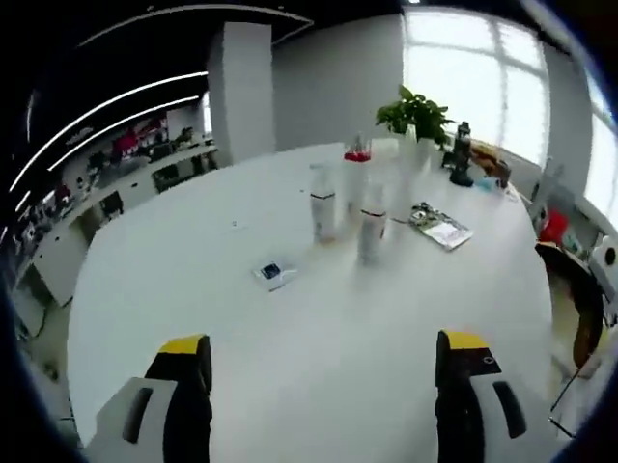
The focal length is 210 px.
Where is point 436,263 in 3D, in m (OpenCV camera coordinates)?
(0.181, 0.032, 0.276)

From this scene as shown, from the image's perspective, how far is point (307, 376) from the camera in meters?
0.160

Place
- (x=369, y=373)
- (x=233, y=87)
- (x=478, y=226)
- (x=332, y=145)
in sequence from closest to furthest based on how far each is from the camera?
(x=369, y=373)
(x=478, y=226)
(x=332, y=145)
(x=233, y=87)

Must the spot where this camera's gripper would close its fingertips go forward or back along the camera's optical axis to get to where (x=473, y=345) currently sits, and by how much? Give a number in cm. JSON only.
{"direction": "back", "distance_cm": 5.1}

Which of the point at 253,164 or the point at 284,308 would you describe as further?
the point at 253,164

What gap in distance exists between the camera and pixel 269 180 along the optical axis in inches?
24.45

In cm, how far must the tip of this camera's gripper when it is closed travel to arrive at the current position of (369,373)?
9.4

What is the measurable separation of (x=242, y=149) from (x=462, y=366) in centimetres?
278.4

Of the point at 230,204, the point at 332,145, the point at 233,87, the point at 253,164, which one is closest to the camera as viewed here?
the point at 230,204

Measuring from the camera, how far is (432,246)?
1.024 ft

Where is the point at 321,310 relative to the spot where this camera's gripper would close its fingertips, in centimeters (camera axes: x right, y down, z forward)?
(0.5, 2.6, 10.1)

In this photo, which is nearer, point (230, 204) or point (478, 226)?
point (478, 226)

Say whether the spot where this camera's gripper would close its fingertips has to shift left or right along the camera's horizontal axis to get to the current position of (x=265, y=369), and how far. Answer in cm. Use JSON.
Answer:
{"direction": "left", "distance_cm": 5.0}

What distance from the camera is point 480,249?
0.973 ft

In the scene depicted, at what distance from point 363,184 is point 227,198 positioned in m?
0.387

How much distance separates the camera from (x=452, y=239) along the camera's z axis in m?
0.318

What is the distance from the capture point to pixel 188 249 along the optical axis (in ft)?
1.084

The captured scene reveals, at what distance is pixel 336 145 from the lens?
1201 mm

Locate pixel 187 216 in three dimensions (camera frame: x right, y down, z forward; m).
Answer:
(-0.339, -0.068, 0.447)

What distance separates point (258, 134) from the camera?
7.739ft

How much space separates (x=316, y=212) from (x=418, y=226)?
0.203 m

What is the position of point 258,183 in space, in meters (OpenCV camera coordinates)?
(-0.191, -0.186, 0.605)

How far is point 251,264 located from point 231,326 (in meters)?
0.107

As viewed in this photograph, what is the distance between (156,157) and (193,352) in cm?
420.5

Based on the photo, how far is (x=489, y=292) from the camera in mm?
216

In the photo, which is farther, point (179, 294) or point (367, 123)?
point (367, 123)

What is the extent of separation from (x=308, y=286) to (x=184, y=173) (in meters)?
4.308
